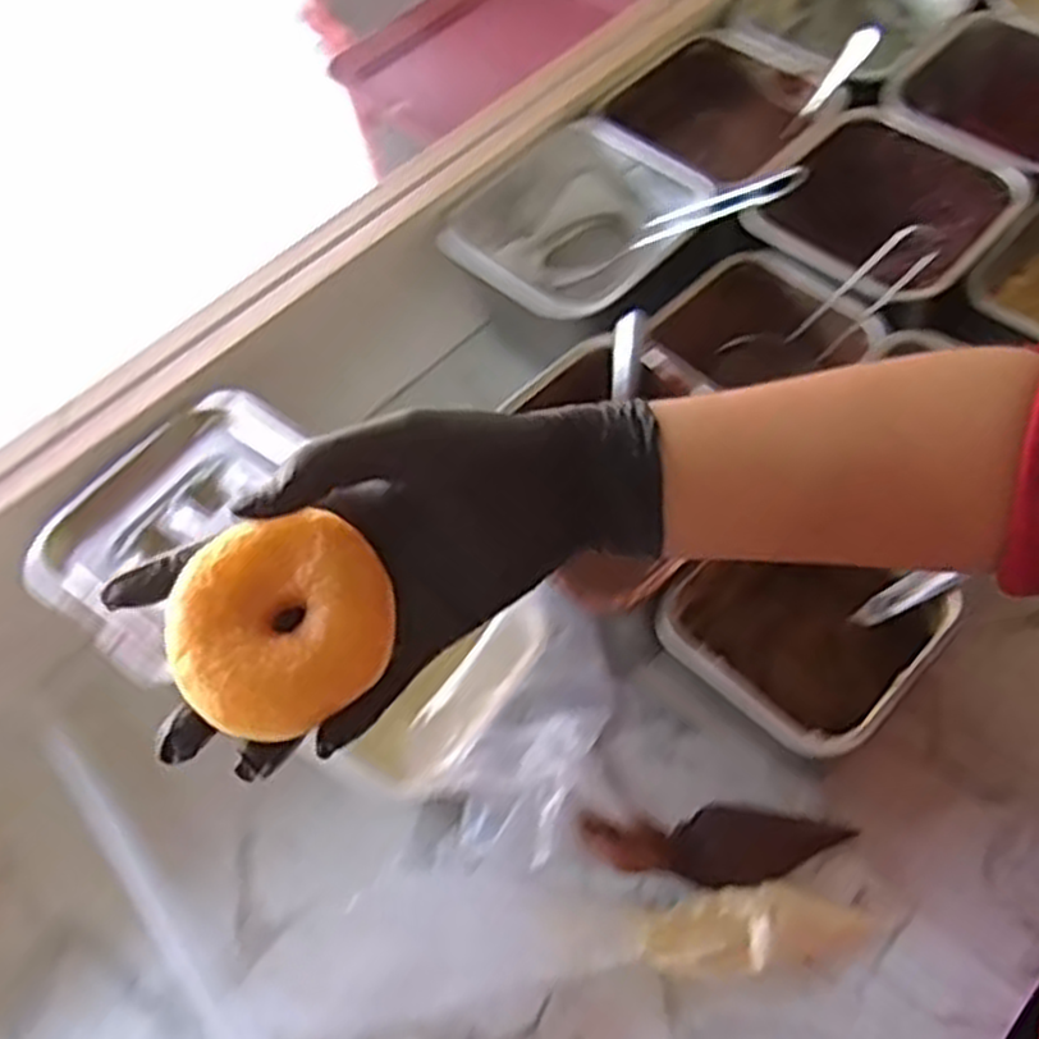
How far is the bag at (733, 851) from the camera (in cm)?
48.1
